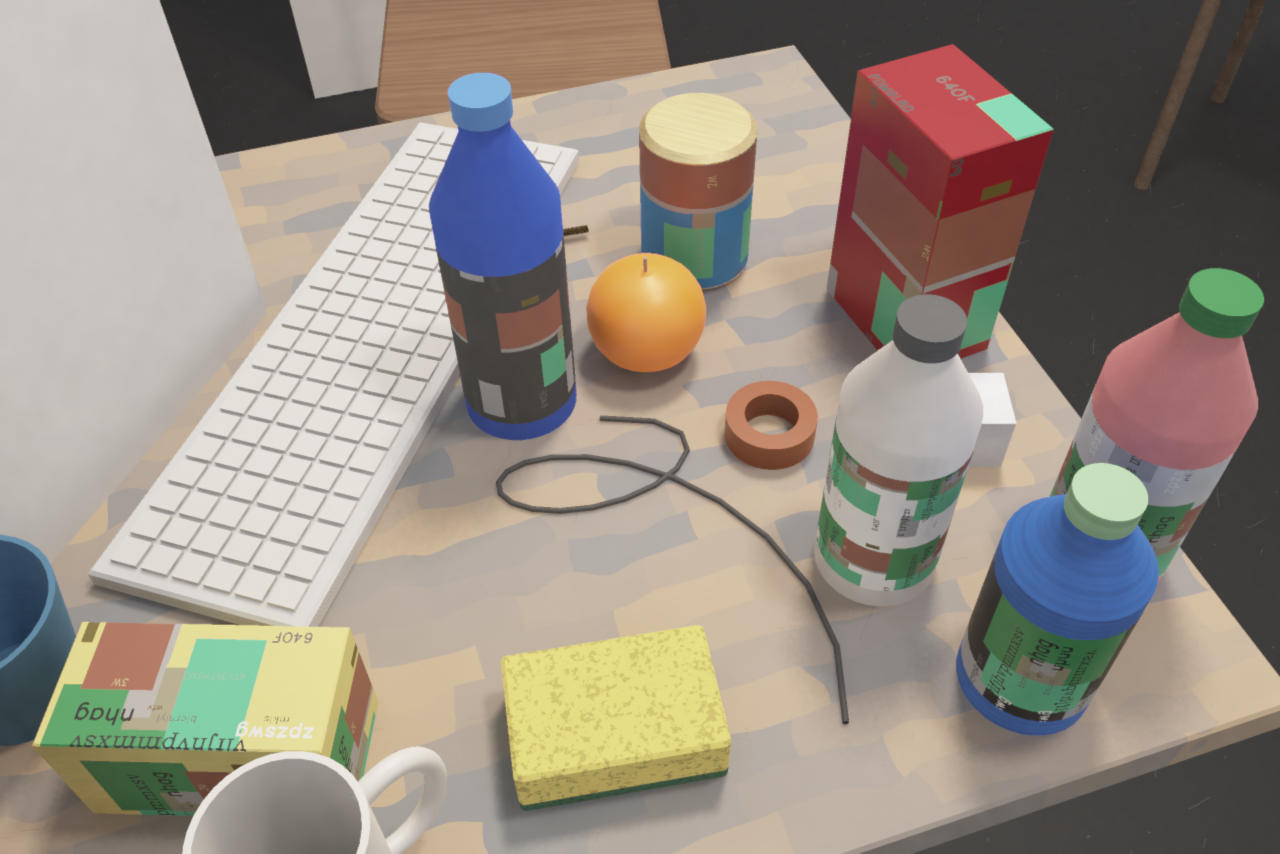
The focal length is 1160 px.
Looking through the camera, the box located at [199, 709] is about fifty centimetres away.
The depth of the can located at [698, 184] is seventy-one centimetres.
Measured in 3D, the distance from pixel [301, 615] to pixel [115, 434] is seventeen centimetres.
Measured from the camera, the bottle located at [898, 458] is fifty-two centimetres away.
The distance between the camera and pixel [432, 755] comes out to forty-eight centimetres.
The Euclidean distance from pixel [435, 39] to the box located at [199, 709] measures one hundred forty-nine centimetres.
